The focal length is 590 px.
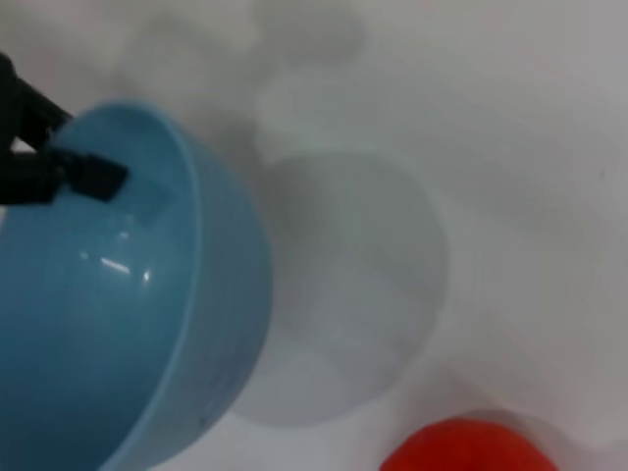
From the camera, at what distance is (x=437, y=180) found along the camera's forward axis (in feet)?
0.988

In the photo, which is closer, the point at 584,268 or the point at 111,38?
the point at 584,268

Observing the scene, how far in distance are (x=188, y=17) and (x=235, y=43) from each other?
51 mm

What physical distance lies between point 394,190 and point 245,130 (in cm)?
10.6

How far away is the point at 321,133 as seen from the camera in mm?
337

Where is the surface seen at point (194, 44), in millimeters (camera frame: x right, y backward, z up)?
(-84, -399, 128)

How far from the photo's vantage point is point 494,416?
0.259 meters

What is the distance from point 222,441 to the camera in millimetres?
301

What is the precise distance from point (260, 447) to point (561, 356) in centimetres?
14.6

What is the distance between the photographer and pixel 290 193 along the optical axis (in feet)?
1.087

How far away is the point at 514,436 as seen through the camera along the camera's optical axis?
247mm

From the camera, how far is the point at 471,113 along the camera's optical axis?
1.003 feet

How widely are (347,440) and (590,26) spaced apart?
0.233m

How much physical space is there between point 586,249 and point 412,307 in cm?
8.1

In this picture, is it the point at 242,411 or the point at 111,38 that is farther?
the point at 111,38

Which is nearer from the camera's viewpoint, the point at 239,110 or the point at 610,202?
the point at 610,202

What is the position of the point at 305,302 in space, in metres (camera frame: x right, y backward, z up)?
(-0.008, -0.307, -0.034)

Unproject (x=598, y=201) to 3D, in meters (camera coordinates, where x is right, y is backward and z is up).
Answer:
(0.124, -0.268, 0.016)

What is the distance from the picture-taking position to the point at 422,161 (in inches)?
12.10

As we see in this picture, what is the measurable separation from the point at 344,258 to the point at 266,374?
0.071m

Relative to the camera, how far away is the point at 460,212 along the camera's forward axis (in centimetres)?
29.1
